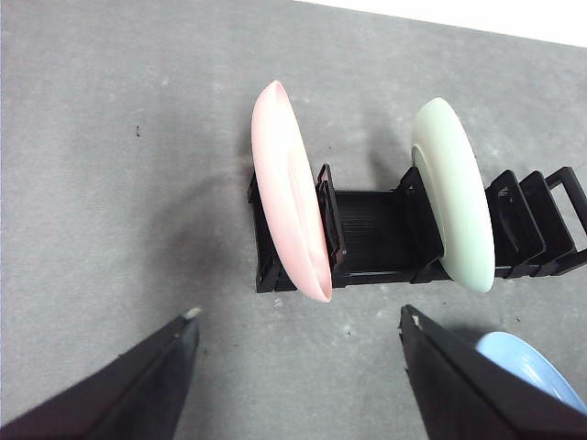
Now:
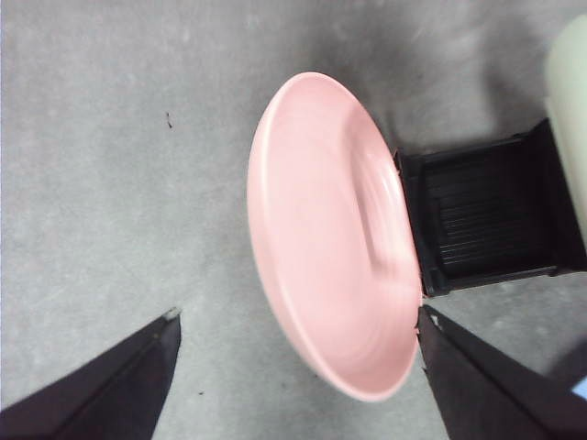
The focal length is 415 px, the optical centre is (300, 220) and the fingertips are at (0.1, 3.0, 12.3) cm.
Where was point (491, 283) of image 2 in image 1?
[373, 283]
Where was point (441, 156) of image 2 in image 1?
[344, 192]
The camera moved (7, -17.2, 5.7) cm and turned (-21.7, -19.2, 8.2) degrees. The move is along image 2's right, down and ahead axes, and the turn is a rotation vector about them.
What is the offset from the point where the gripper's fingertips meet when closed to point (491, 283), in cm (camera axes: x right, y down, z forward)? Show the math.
Same point in image 1: (373, 283)
Lens distortion: small
Corrected for the turn = (373, 283) rotated by (21.7, 19.2, -8.2) degrees = (534, 96)
Disparity in y = 96 - 283 = -187 px
Pixels from centre = 96 - 220 = -124 px
Depth = (focal length × move down - pixels from centre × move ahead) / disparity = (415 × (-17.2) - (-124) × 5.7) / (-187) = (-7138 - (-706.8)) / (-187) = -6431.2 / (-187) = 34.4 cm
Right of the camera = (x - centre x) × depth / focal length = (491 - 300) × 34.4 / 415 = 15.8 cm
Down from the camera = (y - centre y) × depth / focal length = (283 - 220) × 34.4 / 415 = 5.2 cm
Offset = (right, down, depth) - fingertips = (15.8, 5.2, 34.4) - (0.1, 3.0, 12.3) = (15.7, 2.2, 22.1) cm
Would the fingertips close on that exact spot? no
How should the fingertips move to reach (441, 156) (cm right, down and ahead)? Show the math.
Same point in image 1: (344, 192)
Lens distortion: small
Corrected for the turn = (344, 192) rotated by (21.7, 19.2, -8.2) degrees = (493, -12)
Disparity in y = -12 - 156 = -168 px
Pixels from centre = -12 - 220 = -232 px
Depth = (focal length × move down - pixels from centre × move ahead) / disparity = (415 × (-17.2) - (-232) × 5.7) / (-168) = (-7138 - (-1322.4)) / (-168) = -5815.6 / (-168) = 34.6 cm
Right of the camera = (x - centre x) × depth / focal length = (441 - 300) × 34.6 / 415 = 11.8 cm
Down from the camera = (y - centre y) × depth / focal length = (156 - 220) × 34.6 / 415 = -5.3 cm
Offset = (right, down, depth) - fingertips = (11.8, -5.3, 34.6) - (0.1, 3.0, 12.3) = (11.7, -8.3, 22.3) cm
Would the fingertips close on that exact spot? no
